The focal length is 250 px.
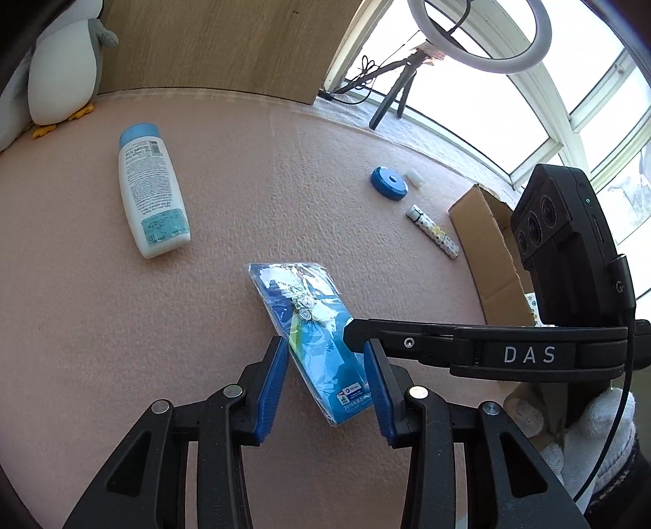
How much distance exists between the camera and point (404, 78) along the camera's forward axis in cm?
33.2

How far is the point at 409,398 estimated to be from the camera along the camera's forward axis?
74 millimetres

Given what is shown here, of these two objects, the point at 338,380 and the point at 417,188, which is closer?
the point at 338,380

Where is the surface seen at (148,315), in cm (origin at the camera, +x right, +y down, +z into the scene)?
(-11.1, 2.3, 12.5)

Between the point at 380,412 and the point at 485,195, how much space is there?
1.199 ft

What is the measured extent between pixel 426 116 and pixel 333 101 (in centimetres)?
33.7

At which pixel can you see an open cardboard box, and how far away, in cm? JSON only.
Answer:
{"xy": [483, 243], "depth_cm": 27.3}

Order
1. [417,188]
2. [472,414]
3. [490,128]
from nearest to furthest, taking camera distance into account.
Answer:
1. [472,414]
2. [417,188]
3. [490,128]

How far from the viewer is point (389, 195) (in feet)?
0.919

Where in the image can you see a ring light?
(480, 36)

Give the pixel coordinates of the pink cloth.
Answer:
[101, 325]

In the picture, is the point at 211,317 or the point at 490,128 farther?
the point at 490,128

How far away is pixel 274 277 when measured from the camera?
0.480 feet

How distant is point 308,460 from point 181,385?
0.089 meters

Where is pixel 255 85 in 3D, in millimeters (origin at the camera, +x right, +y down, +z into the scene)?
(-110, -295, 290)

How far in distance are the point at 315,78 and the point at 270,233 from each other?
1.000ft

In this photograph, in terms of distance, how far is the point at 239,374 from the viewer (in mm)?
135

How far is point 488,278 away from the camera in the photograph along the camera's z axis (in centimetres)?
26.3

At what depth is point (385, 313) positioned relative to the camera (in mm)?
201

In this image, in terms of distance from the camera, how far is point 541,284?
113 mm
